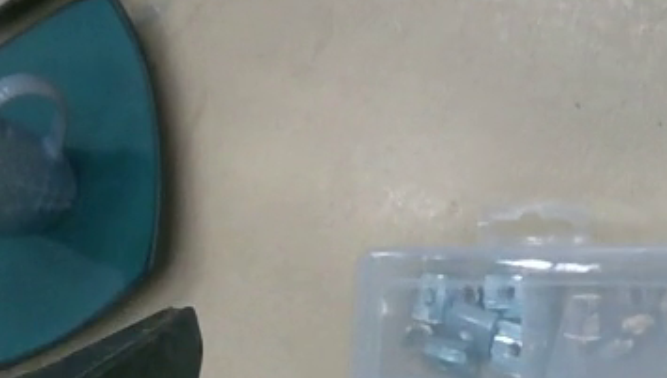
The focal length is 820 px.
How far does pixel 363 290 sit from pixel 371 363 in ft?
0.10

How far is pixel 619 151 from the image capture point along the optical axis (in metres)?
0.31

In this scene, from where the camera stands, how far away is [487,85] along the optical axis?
346 mm

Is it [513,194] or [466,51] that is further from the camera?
[466,51]

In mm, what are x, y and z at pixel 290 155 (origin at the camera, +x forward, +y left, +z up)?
(397, 19, 17)

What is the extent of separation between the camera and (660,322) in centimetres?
26.5

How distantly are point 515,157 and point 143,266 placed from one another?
183 millimetres

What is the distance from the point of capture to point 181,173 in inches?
17.02

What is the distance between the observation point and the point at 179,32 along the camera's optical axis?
0.45 metres

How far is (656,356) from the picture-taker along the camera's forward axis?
10.65 inches

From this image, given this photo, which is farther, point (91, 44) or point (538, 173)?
point (91, 44)

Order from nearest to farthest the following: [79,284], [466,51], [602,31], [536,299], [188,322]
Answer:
[188,322] < [536,299] < [602,31] < [466,51] < [79,284]

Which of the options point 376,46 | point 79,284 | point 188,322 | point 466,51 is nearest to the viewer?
point 188,322

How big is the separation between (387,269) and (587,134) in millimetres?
100

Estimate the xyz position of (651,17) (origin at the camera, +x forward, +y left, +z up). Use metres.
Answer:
(0.311, -0.128, 0.069)

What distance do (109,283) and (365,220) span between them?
0.13m

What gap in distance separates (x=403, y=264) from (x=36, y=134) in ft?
0.68

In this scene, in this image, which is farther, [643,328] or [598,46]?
[598,46]

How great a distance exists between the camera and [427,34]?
14.48 inches

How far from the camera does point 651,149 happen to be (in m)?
0.30

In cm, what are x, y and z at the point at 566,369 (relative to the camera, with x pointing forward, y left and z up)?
(29.3, -8.5, -6.5)

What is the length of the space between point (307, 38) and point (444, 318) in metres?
0.16

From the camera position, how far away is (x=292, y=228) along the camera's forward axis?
15.28 inches
